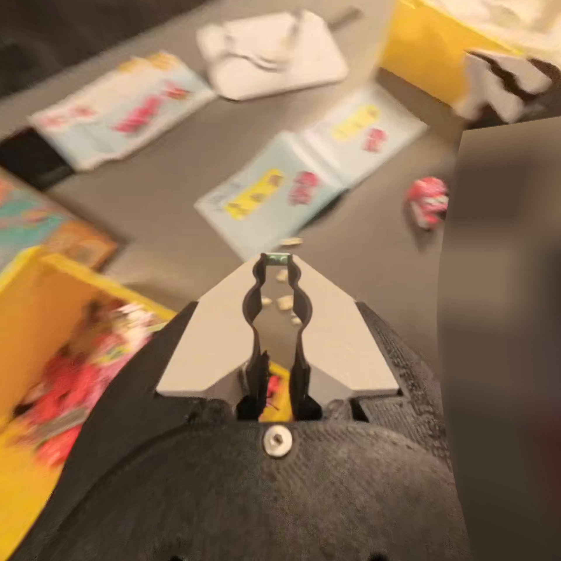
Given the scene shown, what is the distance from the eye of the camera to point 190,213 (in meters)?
0.34

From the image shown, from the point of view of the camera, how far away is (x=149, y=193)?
0.34m

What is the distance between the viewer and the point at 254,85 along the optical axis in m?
0.40

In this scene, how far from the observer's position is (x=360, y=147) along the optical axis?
383 mm

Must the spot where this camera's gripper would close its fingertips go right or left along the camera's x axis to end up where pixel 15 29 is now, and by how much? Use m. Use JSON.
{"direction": "left", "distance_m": 1.392}

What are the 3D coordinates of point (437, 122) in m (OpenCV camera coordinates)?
(0.270, -0.272, 0.405)

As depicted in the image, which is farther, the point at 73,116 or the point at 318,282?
the point at 73,116

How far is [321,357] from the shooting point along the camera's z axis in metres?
0.07

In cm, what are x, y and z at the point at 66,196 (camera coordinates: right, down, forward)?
(-30.4, -12.0, 33.4)

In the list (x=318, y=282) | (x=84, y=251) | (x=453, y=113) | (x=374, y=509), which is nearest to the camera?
(x=374, y=509)

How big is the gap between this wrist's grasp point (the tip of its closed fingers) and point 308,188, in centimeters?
22.4

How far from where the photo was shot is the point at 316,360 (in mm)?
72

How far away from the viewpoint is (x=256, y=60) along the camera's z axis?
0.40m

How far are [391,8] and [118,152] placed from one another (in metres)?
0.58

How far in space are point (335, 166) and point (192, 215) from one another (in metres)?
0.23

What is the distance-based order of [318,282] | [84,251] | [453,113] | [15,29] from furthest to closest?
[15,29] → [453,113] → [84,251] → [318,282]

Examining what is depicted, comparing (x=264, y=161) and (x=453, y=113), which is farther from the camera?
(x=453, y=113)

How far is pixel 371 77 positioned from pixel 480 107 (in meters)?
0.21

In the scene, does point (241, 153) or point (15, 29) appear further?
point (15, 29)

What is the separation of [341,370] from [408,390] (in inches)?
0.71

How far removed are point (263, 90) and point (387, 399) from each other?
0.49 meters

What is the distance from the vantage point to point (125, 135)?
35.7 centimetres

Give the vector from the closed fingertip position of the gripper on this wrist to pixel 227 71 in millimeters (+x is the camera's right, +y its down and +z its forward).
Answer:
(-90, -340, 247)

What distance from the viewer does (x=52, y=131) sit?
350mm

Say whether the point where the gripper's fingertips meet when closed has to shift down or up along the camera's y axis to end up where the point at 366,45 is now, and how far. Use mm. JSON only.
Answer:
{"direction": "up", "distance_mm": 421}

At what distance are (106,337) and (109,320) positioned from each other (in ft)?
0.06

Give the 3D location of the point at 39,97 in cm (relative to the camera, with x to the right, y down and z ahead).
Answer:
(-37.4, -28.4, 36.6)
